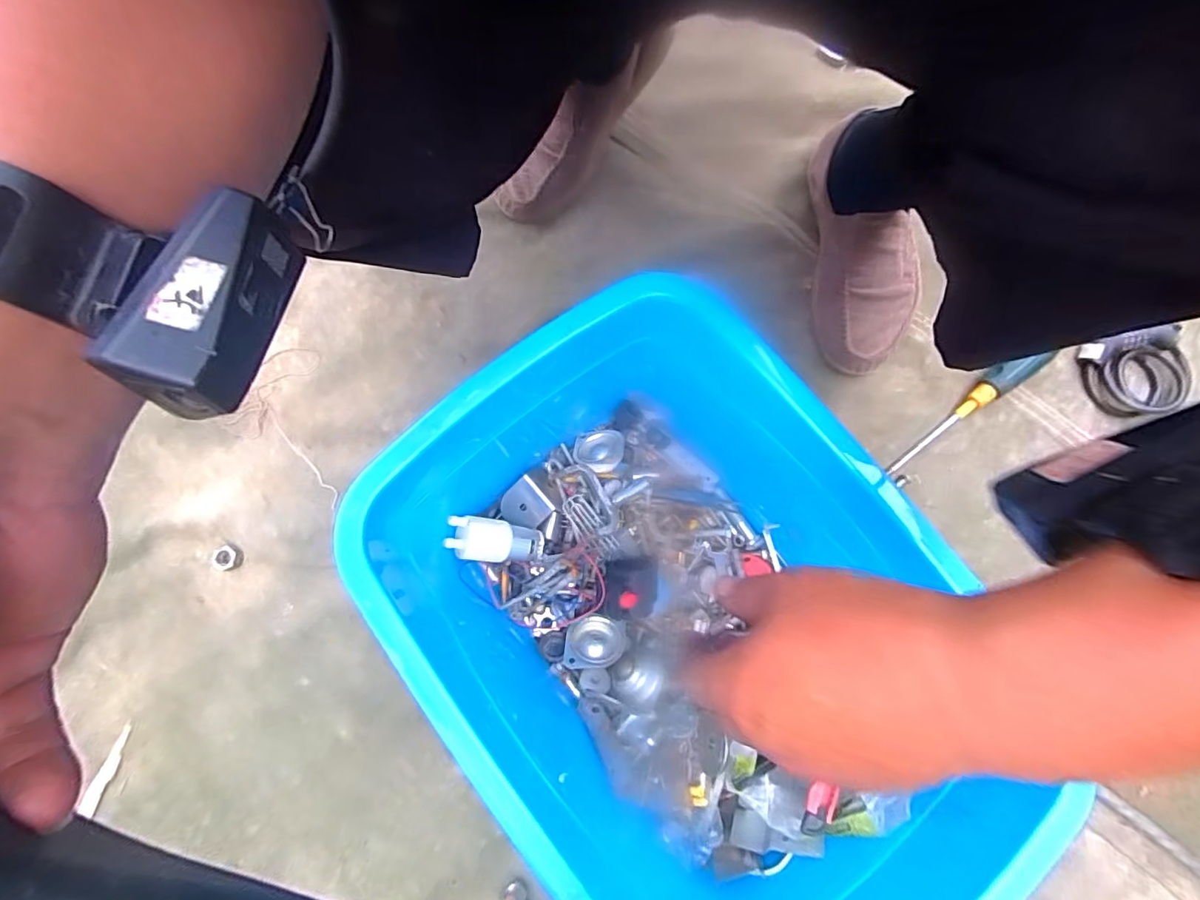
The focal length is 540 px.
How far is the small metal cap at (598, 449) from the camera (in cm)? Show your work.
Edges: (571, 451), (624, 451)
Physical size ≈ 4.9 cm
Apparent size = 624 − 571 = 53 px
Distance from the camera = focal length × physical size ÷ apparent size = 540 × 4.9 ÷ 53 = 49.9 cm
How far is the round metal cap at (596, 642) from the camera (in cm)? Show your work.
Edges: (564, 643), (628, 643)
Physical size ≈ 5.6 cm
Apparent size = 628 − 564 = 64 px
Distance from the camera = focal length × physical size ÷ apparent size = 540 × 5.6 ÷ 64 = 47.2 cm
